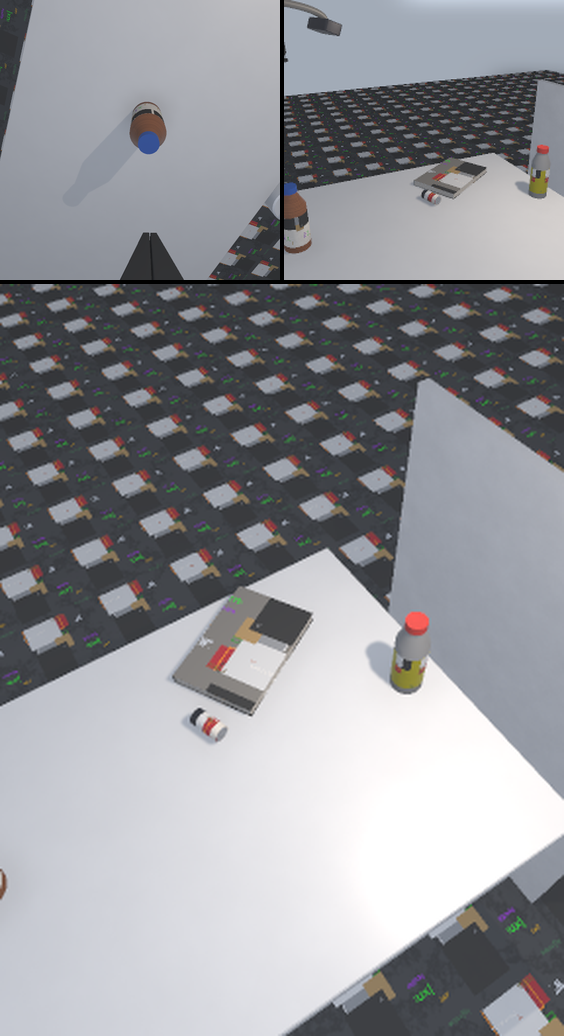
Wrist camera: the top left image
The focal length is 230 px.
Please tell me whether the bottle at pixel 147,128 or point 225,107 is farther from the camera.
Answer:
point 225,107
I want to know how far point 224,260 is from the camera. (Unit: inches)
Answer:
about 62.5in
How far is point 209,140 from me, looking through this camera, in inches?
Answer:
about 18.5in
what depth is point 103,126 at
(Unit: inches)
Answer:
about 18.2in
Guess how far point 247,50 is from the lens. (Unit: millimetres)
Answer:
about 408mm
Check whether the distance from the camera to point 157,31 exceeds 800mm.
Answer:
nope
